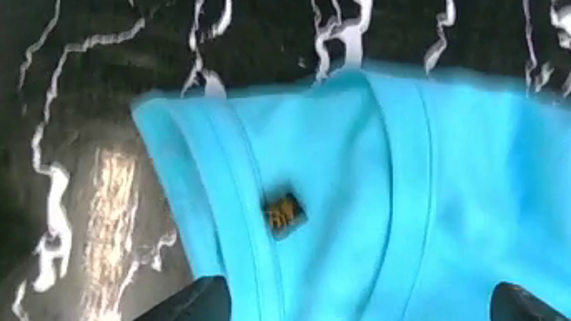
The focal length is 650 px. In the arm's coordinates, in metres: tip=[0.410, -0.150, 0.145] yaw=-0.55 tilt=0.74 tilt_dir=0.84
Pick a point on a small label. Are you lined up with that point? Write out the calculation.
Small label: pixel (280, 212)
Spot straight below the gripper: (318, 222)
Offset right in the image ≈ -0.016 m
Offset up in the image ≈ 0.004 m
Image right, in the arm's axes = (cos(yaw), sin(yaw)) = (cos(-0.55), sin(-0.55)) = (0.853, -0.523)
Image up, in the arm's axes = (-sin(yaw), cos(yaw)) = (0.523, 0.853)
Move = offset right · image right + offset up · image up = -0.016 · (0.853, -0.523) + 0.004 · (0.523, 0.853) = (-0.012, 0.012) m
Target = tip + move = (0.410, -0.150) + (-0.012, 0.012) = (0.398, -0.138) m
Distance to move = √((-0.012)² + 0.012²) = 0.017 m
Lined up (within 0.02 m)? 0.017 < 0.02, so yes
